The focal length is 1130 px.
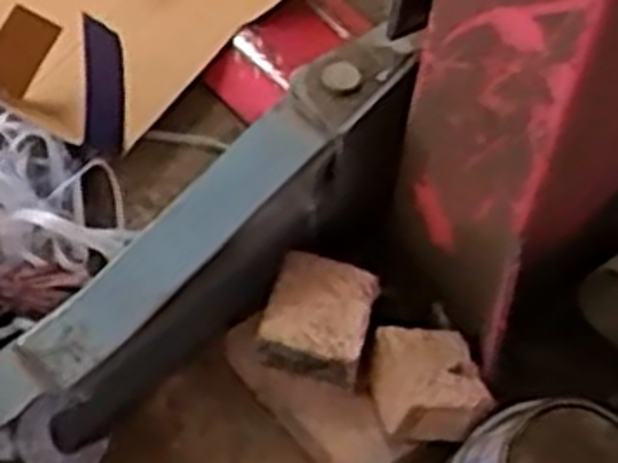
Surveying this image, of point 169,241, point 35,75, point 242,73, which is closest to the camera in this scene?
point 169,241

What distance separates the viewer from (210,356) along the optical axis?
1299mm

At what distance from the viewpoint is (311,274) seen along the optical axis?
48.70 inches

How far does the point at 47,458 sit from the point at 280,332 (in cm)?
79.1

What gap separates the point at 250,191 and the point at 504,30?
34.1 centimetres

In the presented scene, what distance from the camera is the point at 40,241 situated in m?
1.291

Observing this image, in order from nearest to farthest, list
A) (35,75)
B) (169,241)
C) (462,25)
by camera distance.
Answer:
(462,25) < (169,241) < (35,75)

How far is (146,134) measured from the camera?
1.525m

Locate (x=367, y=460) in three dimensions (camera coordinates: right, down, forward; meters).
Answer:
(0.058, 0.234, 1.188)

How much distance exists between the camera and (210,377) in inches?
51.45

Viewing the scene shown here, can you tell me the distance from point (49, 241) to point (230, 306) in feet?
0.731

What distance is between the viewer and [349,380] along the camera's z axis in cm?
120.1

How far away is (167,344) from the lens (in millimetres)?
1316

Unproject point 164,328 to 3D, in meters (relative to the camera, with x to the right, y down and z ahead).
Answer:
(-0.170, 0.113, 1.315)

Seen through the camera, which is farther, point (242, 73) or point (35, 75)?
point (242, 73)

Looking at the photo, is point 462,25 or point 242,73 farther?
point 242,73

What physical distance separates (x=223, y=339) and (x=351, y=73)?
0.333 metres

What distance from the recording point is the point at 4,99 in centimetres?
138.9

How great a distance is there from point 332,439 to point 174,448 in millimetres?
174

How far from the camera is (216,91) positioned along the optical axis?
1.558 m

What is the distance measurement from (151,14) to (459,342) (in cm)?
69.4

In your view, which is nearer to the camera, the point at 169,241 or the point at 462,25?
the point at 462,25

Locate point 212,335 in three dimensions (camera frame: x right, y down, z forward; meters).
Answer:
(-0.111, 0.119, 1.293)
